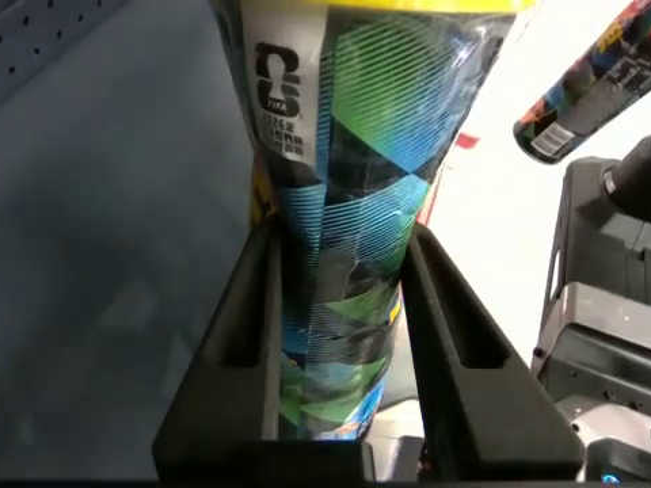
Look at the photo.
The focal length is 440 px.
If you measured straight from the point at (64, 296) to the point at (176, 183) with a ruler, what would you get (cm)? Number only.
10.0
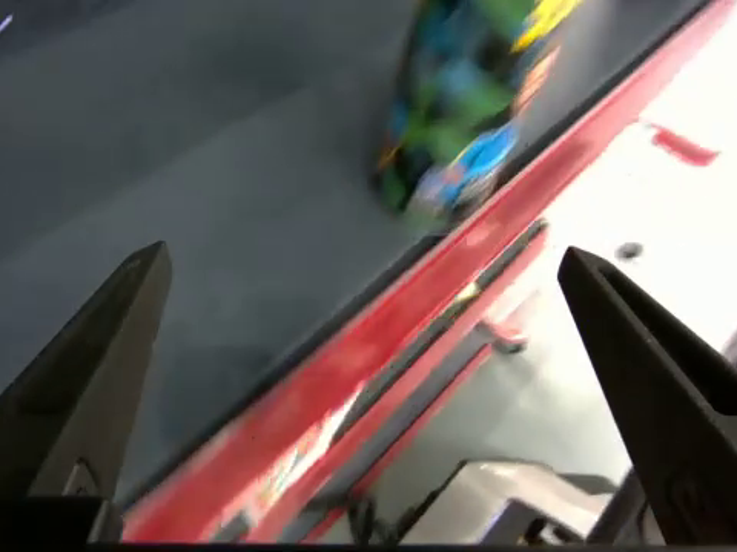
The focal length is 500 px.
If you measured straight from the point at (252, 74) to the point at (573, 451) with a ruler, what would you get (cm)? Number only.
121.6
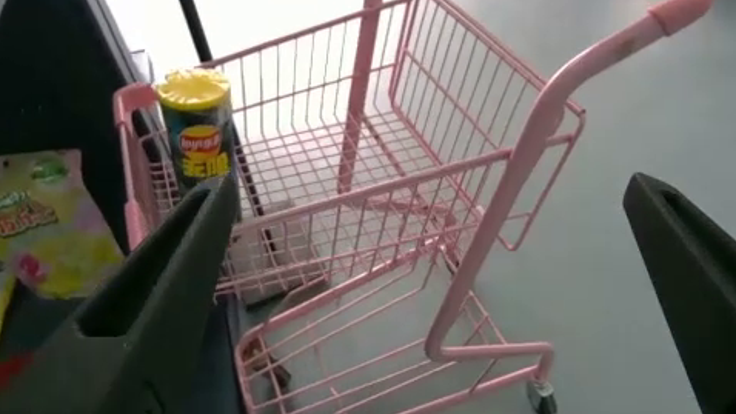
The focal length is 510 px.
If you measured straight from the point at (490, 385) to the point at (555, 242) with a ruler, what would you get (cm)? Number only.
59.9
